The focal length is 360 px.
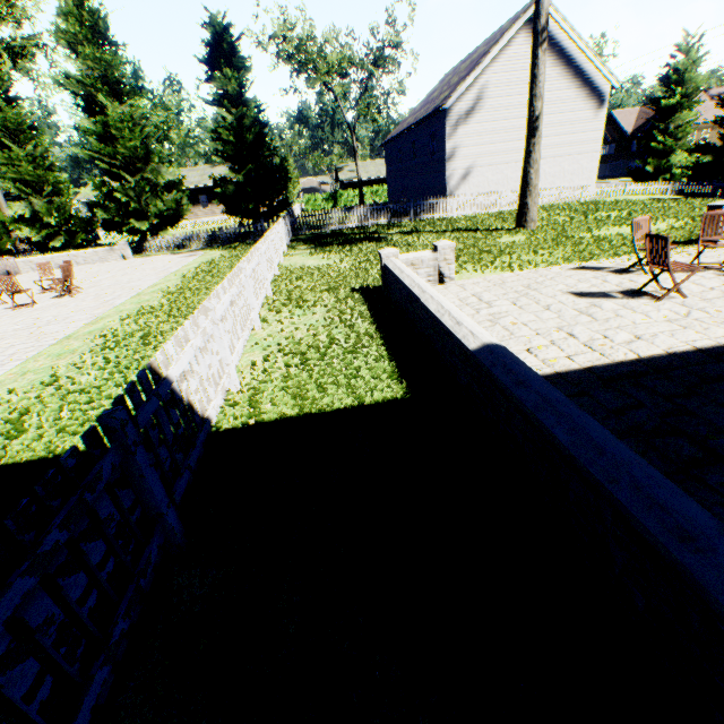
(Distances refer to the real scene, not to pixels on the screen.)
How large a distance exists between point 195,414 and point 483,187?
2474 cm

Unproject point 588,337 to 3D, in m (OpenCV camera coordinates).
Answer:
(3.46, -0.37, 5.52)

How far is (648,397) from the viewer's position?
13.2ft

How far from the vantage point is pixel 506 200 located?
22.4 meters

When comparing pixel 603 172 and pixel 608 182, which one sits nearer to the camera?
pixel 608 182

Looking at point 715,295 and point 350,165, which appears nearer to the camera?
point 715,295

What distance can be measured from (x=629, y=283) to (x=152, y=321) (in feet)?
36.2

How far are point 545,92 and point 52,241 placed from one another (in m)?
31.4

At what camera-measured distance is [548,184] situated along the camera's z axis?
23.8m

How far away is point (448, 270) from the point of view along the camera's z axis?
8.88m

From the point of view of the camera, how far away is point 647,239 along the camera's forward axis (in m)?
6.47

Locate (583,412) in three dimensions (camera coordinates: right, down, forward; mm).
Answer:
(1641, 373, 2686)

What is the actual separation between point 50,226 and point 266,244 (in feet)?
66.7

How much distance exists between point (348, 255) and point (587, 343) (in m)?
10.6

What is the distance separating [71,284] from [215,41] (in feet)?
55.1

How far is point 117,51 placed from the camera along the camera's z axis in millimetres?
20859

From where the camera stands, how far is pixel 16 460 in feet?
14.3

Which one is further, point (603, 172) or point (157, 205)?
point (603, 172)

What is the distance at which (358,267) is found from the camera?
12078mm

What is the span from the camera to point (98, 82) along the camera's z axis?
1967cm

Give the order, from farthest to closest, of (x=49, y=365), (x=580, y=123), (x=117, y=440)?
1. (x=580, y=123)
2. (x=49, y=365)
3. (x=117, y=440)

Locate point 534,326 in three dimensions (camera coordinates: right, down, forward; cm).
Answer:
(292, -60, 612)

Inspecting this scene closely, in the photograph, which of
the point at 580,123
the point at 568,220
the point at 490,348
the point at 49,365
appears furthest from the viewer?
the point at 580,123
